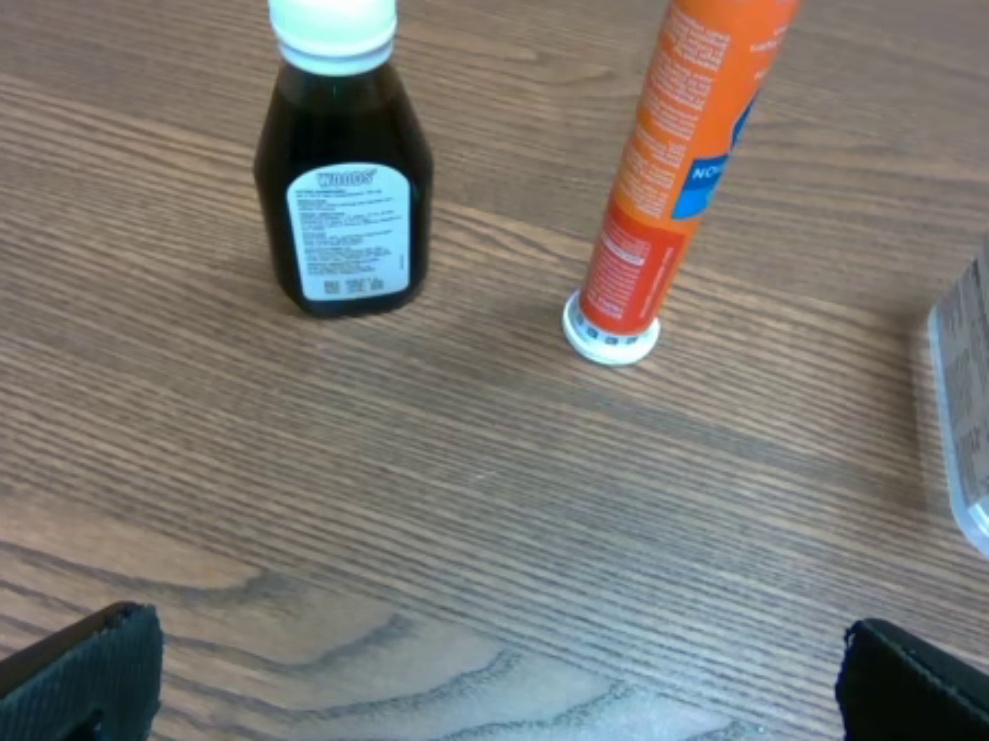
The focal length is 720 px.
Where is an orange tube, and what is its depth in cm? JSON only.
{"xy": [722, 31], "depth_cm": 15.2}
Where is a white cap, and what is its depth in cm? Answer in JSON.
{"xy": [336, 31], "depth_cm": 16.7}
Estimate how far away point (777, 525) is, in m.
0.221
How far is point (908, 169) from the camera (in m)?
0.332
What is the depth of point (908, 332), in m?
0.273
